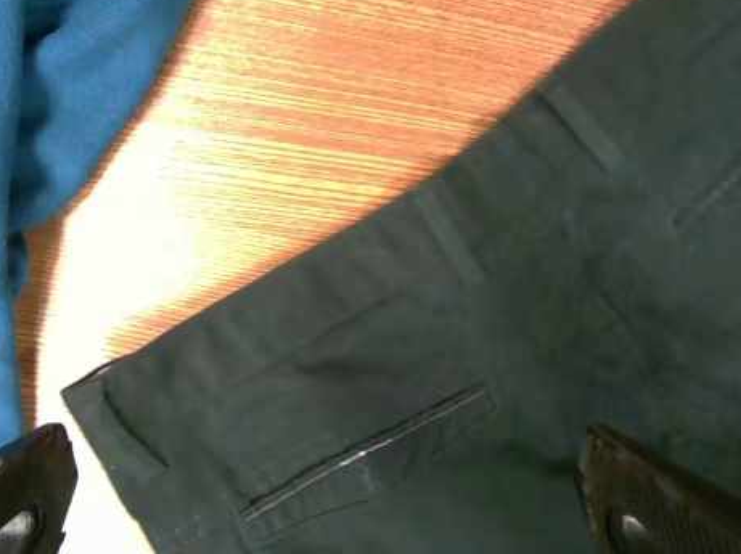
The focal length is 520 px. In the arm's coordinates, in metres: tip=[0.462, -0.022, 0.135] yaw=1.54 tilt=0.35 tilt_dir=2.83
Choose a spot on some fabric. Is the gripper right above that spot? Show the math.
Fabric: pixel (595, 281)
Where the gripper would land: (296, 302)
Offset right in the image ~ 0.141 m
Offset up in the image ~ 0.009 m
Image right, in the arm's axes = (cos(yaw), sin(yaw)) = (cos(1.54), sin(1.54)) = (0.031, 1.000)
Image up, in the arm's axes = (-sin(yaw), cos(yaw)) = (-1.000, 0.031)
Move = offset right * image right + offset up * image up = 0.141 * (0.031, 1.000) + 0.009 * (-1.000, 0.031) = (-0.005, 0.141) m
Target = tip + move = (0.462, -0.022) + (-0.005, 0.141) = (0.457, 0.119) m
Length of the move = sqrt((-0.005)**2 + 0.141**2) = 0.141 m
Lined up (within 0.02 m)? 0.141 >= 0.02, so no
